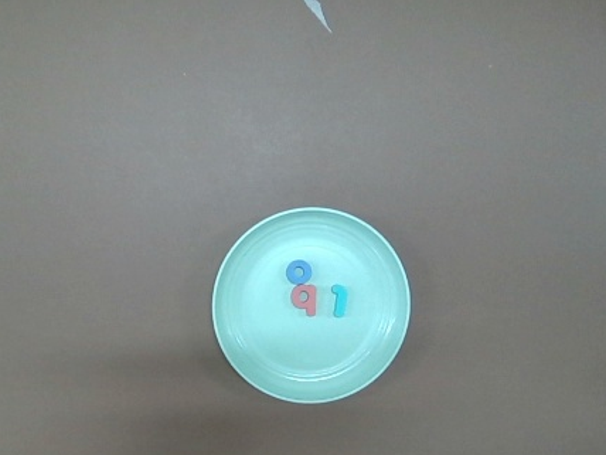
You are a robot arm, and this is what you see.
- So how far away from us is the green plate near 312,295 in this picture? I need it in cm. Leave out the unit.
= 56.2
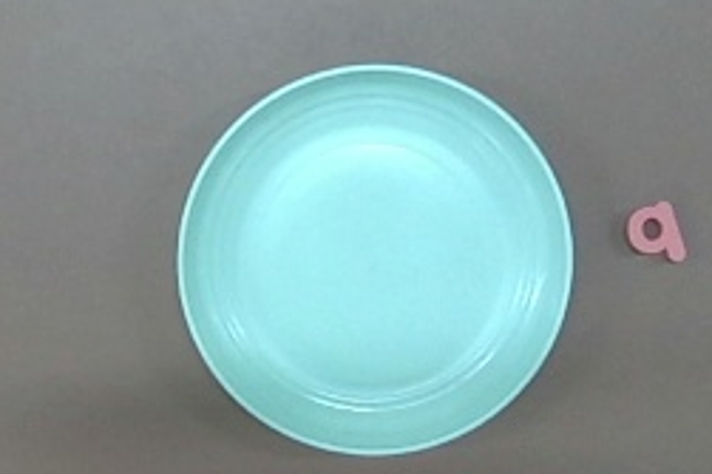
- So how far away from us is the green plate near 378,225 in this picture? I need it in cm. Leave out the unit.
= 56.5
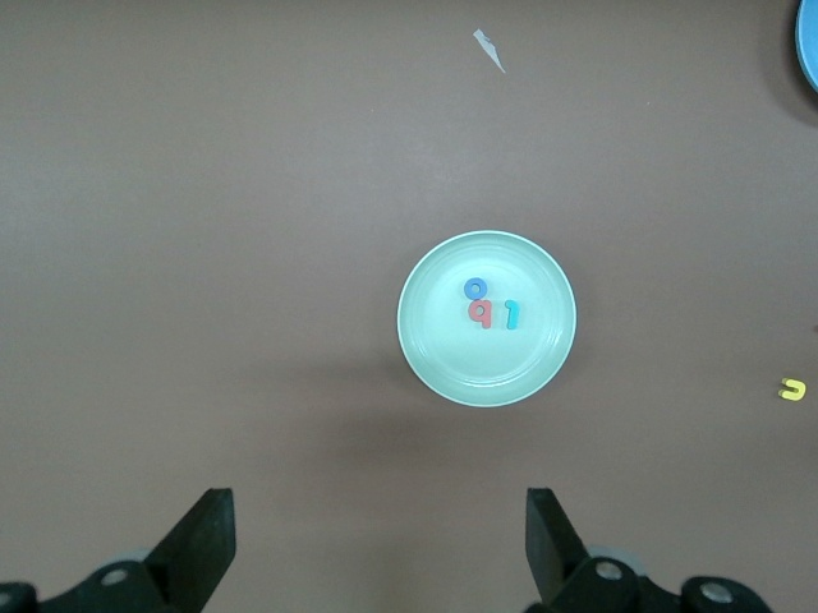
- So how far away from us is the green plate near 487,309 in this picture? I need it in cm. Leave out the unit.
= 56.2
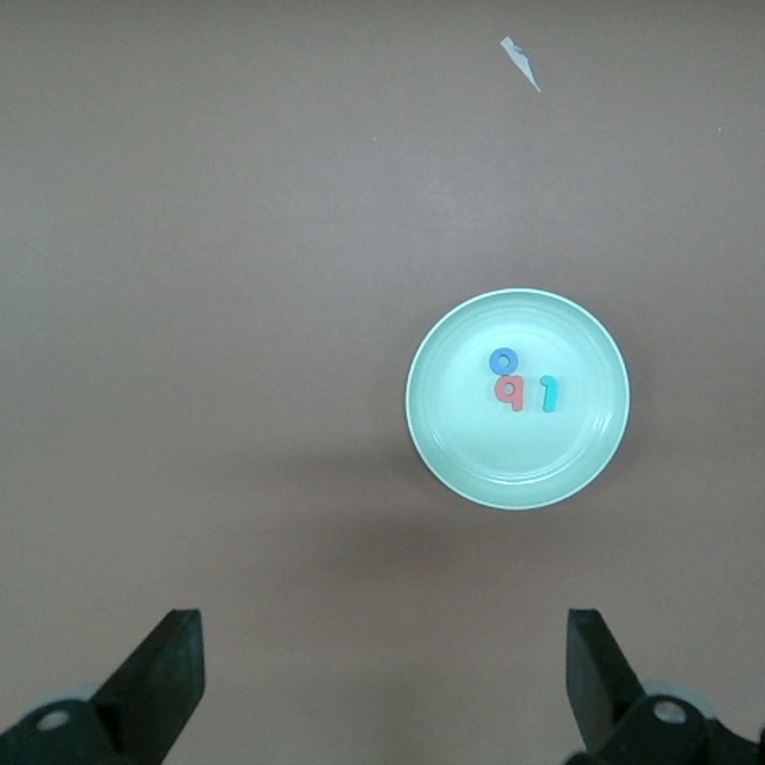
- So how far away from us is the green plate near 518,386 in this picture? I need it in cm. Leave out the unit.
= 56.0
